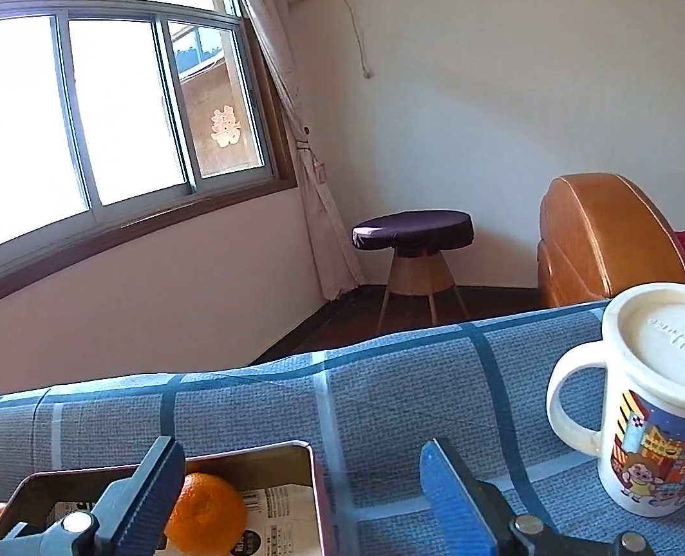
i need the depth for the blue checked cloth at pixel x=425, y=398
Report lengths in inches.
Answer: 8.8
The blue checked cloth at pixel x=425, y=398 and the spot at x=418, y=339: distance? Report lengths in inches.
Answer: 1.7
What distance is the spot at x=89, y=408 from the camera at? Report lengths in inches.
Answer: 9.3
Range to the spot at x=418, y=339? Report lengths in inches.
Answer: 10.0
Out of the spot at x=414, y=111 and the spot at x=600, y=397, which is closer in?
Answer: spot at x=600, y=397
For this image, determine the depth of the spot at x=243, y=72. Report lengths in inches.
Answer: 77.5
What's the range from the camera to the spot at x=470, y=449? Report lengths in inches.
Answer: 8.2
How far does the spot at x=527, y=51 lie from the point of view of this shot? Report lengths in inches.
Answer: 69.9
